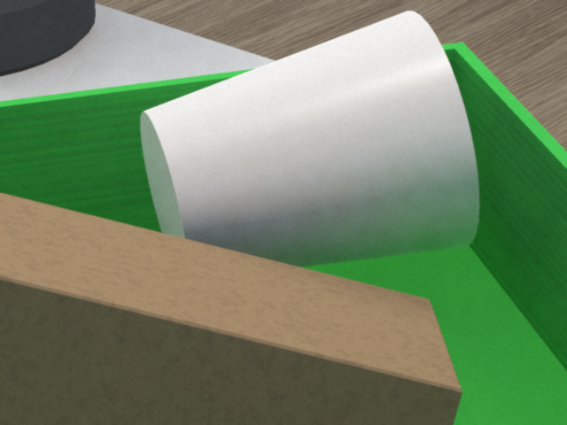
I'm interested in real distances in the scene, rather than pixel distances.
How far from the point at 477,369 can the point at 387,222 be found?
0.064 meters

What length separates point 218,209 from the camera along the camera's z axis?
675 mm

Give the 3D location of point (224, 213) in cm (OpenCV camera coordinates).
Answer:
(-1.9, 0.0, 67.6)

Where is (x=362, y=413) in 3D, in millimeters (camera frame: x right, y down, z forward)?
(22, 55, 577)

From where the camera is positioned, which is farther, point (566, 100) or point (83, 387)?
point (566, 100)

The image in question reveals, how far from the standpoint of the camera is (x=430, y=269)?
776 mm

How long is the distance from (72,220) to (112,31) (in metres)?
0.366

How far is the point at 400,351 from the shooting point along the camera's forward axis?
597 mm

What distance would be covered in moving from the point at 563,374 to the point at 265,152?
12.8 cm

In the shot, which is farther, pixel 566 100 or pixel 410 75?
pixel 566 100

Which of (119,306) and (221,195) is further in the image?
(221,195)

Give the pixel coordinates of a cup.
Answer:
(322,153)

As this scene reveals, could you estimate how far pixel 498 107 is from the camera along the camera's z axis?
0.739m

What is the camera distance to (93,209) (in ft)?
2.509

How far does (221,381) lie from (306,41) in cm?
246.6

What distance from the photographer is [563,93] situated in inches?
111.73

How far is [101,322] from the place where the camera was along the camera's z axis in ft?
1.868

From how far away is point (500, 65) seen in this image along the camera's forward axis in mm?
2926
